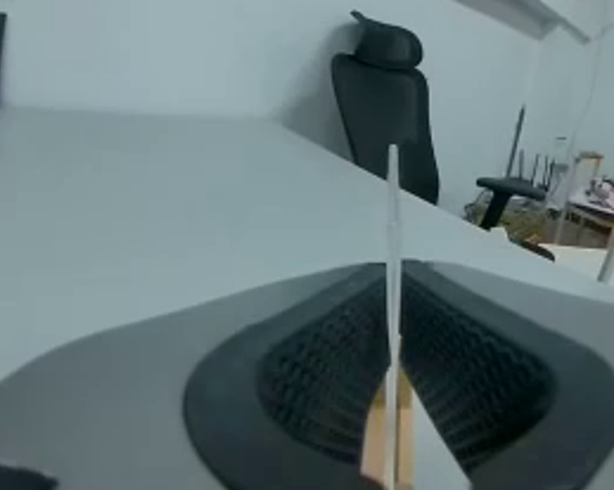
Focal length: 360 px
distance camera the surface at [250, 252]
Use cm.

40.3 centimeters

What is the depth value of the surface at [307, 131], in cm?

105.4 centimeters

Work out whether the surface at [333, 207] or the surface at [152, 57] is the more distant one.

the surface at [152, 57]

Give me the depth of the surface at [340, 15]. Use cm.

89.7 centimeters

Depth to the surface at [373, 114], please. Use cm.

94.6 centimeters

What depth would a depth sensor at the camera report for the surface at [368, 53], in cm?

88.6 centimeters

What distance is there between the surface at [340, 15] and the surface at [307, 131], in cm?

37.1 centimeters

